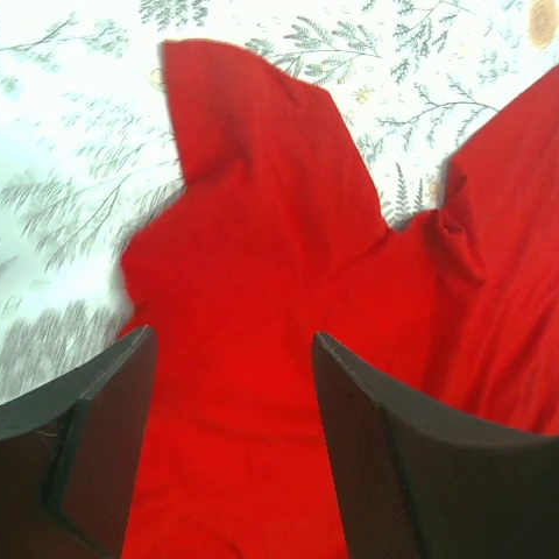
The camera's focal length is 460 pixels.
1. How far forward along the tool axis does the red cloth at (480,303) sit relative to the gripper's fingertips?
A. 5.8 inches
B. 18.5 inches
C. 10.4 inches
A. 5.8 inches
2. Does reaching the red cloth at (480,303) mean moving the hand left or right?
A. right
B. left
A. right
